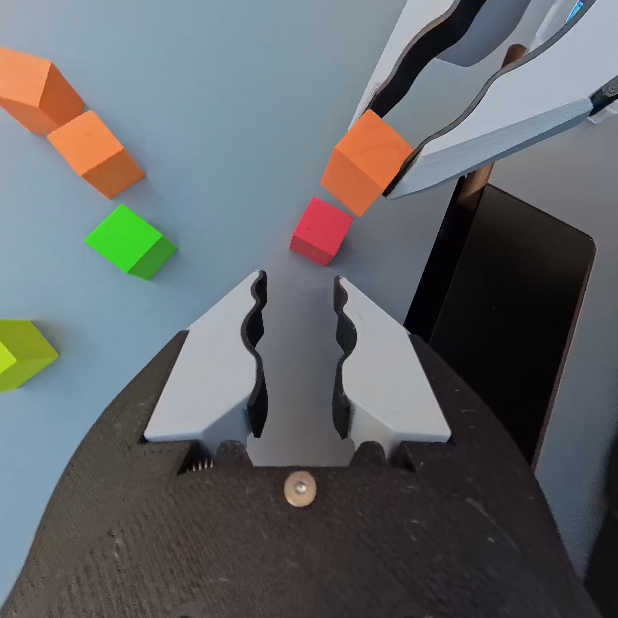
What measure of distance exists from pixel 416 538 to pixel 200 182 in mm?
185

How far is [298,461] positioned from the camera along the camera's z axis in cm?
15.7

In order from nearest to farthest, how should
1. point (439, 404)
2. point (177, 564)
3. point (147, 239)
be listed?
point (177, 564)
point (439, 404)
point (147, 239)

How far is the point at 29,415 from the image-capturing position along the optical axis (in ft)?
0.453

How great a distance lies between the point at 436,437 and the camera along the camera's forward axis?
6.4 centimetres

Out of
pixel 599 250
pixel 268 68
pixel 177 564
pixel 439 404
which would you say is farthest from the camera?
pixel 599 250

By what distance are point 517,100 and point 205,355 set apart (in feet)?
0.405

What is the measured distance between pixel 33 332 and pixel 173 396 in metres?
0.127

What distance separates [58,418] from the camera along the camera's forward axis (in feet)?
0.459

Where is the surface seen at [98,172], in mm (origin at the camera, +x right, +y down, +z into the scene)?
(-107, -69, 134)

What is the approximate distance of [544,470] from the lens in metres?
0.179

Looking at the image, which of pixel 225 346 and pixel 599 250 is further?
pixel 599 250

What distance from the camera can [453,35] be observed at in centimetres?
9.5

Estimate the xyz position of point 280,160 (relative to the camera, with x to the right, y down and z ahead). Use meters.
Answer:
(-0.019, -0.095, 0.171)

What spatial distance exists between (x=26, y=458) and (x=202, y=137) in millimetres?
201

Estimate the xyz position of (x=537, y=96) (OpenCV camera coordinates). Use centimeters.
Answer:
(6.6, -6.2, 7.9)

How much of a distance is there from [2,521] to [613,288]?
1.307 feet

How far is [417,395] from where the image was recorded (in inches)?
2.89

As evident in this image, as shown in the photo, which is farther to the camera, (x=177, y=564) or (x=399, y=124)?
(x=399, y=124)

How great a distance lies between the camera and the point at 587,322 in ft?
0.639

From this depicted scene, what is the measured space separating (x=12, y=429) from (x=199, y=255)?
0.424 feet

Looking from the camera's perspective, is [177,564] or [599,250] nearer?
[177,564]

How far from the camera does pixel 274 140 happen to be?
0.171 metres
